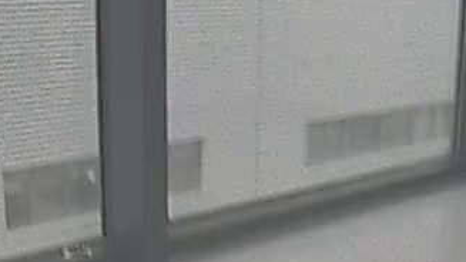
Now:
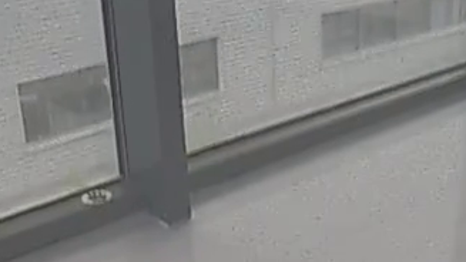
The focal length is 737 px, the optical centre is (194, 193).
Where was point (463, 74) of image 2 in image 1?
[440, 167]
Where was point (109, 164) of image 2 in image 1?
[92, 226]
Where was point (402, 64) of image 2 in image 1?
[381, 161]
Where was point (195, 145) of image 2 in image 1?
[177, 215]
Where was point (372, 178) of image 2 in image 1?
[348, 258]
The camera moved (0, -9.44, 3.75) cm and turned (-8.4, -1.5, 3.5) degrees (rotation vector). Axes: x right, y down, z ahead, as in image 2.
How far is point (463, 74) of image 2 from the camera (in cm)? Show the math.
Match in image 1: (440, 167)
Lens distortion: too large to triangulate
Depth ≈ 235.4 cm
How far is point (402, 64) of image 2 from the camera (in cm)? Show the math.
Match in image 1: (381, 161)
Lens distortion: too large to triangulate
Depth ≈ 222.9 cm
